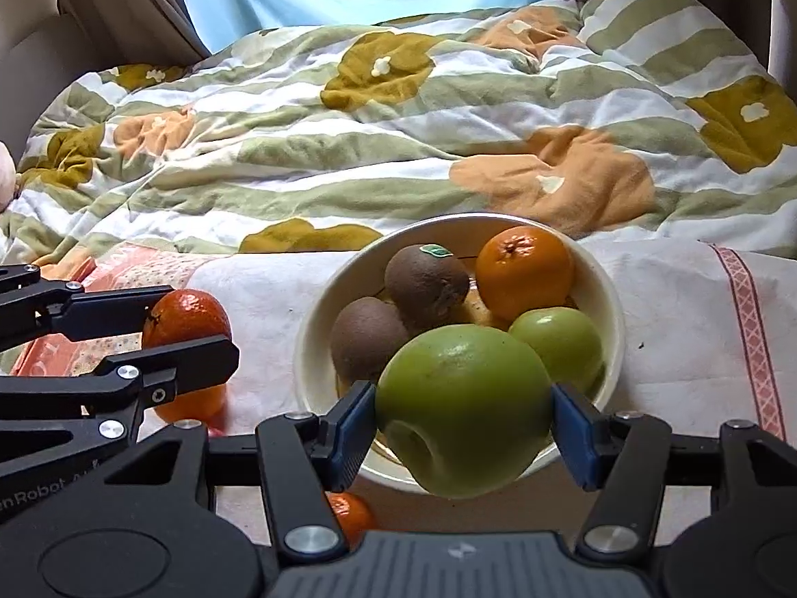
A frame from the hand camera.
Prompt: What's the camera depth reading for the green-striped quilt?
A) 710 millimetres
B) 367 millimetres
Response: A

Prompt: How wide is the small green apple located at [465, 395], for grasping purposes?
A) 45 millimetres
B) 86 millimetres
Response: A

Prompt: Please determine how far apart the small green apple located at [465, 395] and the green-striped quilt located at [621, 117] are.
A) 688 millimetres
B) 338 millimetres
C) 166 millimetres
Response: A

